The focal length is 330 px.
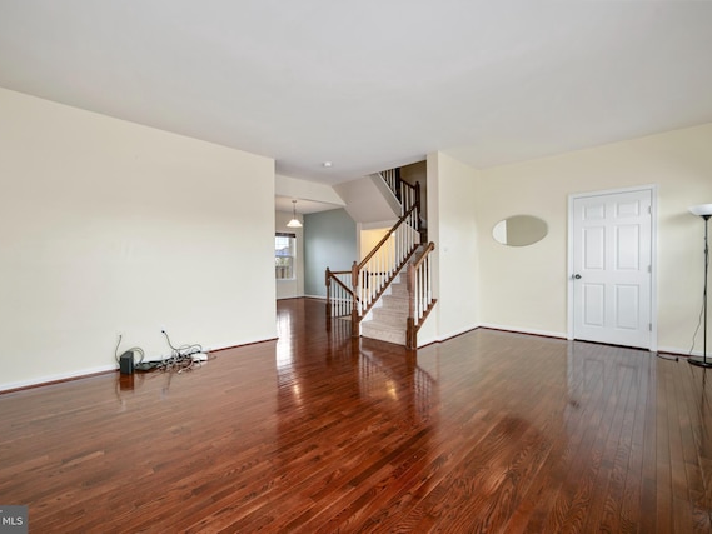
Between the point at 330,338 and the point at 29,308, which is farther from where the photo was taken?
the point at 330,338

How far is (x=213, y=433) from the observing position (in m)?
2.38

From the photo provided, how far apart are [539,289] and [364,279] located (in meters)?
2.88

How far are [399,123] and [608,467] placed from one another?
11.9ft

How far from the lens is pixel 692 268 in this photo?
4341 mm

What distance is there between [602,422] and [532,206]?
12.5 ft

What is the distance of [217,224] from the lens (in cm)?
456

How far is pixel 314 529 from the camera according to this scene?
1.53 metres

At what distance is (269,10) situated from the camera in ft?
6.95

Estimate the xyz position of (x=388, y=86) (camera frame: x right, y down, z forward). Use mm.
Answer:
(295, -1678, 3106)

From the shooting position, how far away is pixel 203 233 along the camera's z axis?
14.5 ft

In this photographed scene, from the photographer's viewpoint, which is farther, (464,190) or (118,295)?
(464,190)

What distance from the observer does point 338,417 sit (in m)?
2.66

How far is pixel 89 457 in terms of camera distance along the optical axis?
207 centimetres

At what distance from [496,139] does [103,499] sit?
17.0ft

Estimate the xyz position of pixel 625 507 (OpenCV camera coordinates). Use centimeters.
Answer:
(135, 121, 174)

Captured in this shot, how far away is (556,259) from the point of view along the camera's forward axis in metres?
5.38

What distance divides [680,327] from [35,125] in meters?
7.75

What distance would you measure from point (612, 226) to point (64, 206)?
687cm

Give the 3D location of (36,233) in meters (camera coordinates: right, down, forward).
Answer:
(-3.18, -0.34, 3.17)

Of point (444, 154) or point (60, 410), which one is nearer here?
point (60, 410)

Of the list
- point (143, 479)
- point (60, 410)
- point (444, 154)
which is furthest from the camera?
point (444, 154)

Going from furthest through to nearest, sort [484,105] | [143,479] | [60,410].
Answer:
[484,105], [60,410], [143,479]
